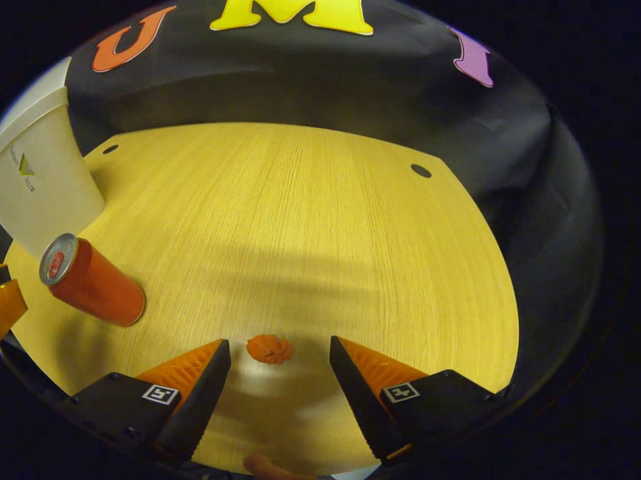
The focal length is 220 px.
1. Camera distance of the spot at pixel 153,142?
The spot at pixel 153,142 appears at a camera distance of 0.370 m.
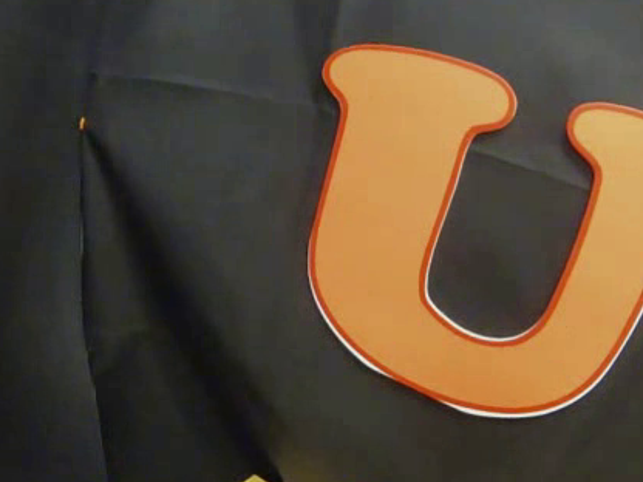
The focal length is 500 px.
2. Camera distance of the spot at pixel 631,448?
The spot at pixel 631,448 appears at a camera distance of 0.302 m.
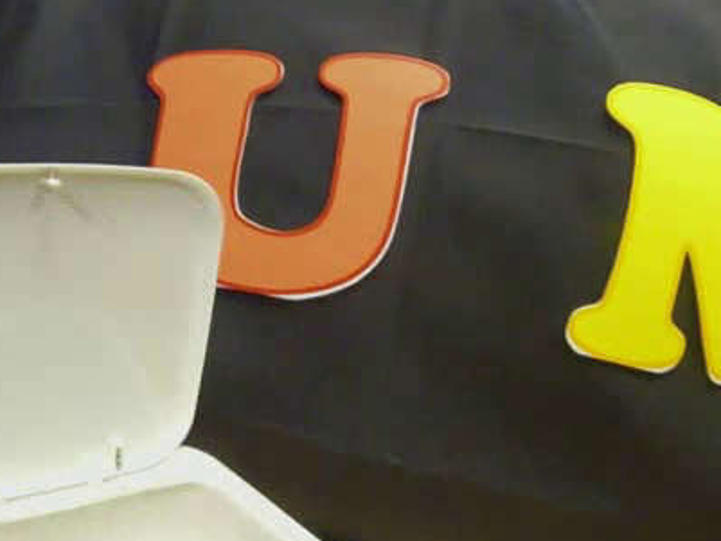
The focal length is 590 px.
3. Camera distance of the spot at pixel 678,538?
The spot at pixel 678,538 appears at a camera distance of 0.458 m.
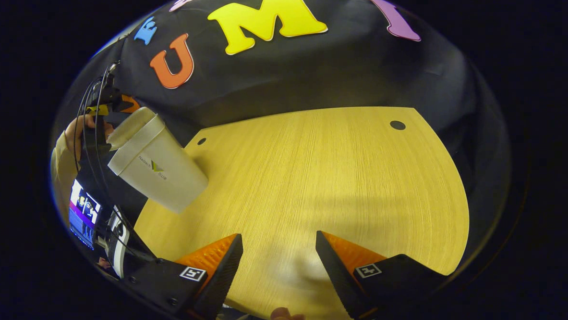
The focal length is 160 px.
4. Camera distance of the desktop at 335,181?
The desktop at 335,181 appears at a camera distance of 0.341 m.
